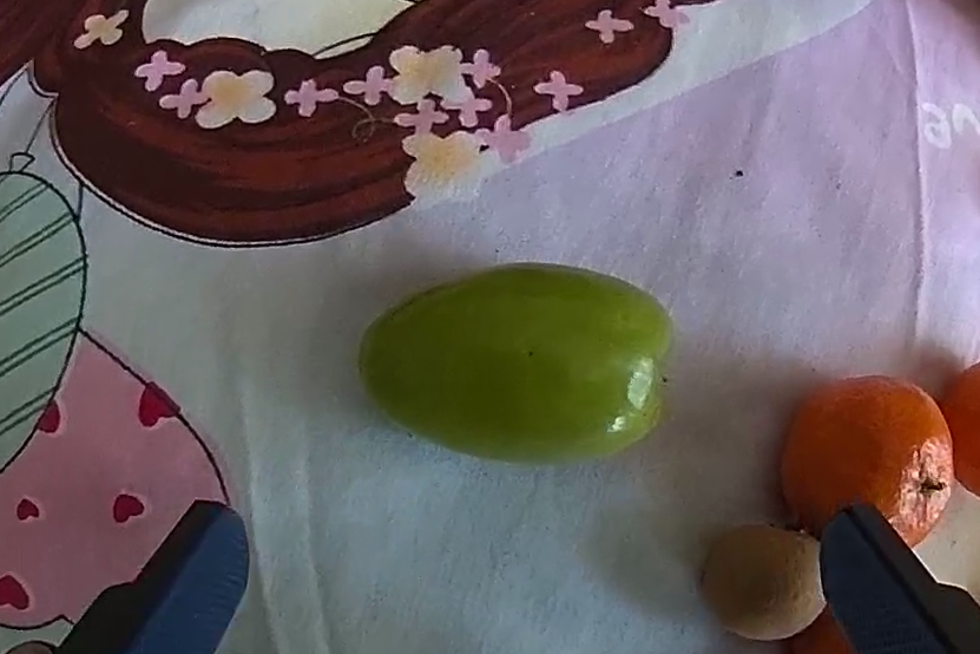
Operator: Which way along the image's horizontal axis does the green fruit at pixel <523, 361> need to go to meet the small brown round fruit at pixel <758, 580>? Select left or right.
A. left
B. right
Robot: B
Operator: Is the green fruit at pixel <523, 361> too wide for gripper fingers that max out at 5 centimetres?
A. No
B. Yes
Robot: A
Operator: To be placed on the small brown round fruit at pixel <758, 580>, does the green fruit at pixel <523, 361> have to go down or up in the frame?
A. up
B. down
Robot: B
